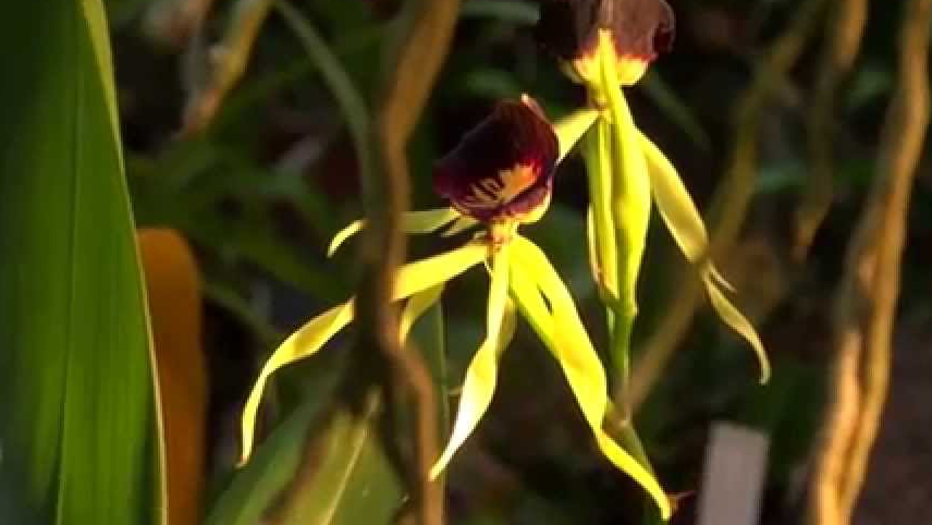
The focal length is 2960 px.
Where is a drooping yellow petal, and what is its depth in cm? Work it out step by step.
Pixel: (573, 354)
Endpoints: (514, 240), (662, 519)
Apparent size = √((662 − 514)² + (519 − 240)²) = 316 px
Actual size ≈ 4.9 cm
Distance from the camera = focal length × actual size / apparent size = 2960 × 4.9 / 316 = 45.9 cm
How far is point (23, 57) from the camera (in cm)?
49.7
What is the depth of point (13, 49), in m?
0.50
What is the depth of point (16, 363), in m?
0.51
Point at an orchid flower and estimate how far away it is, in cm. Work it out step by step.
Pixel: (513, 267)
Endpoints: (441, 472), (500, 104)
Apparent size = √((500 − 441)² + (472 − 104)²) = 373 px
Actual size ≈ 5.8 cm
Distance from the camera = focal length × actual size / apparent size = 2960 × 5.8 / 373 = 46.0 cm
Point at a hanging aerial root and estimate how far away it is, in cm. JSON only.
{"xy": [887, 210], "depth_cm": 41.8}
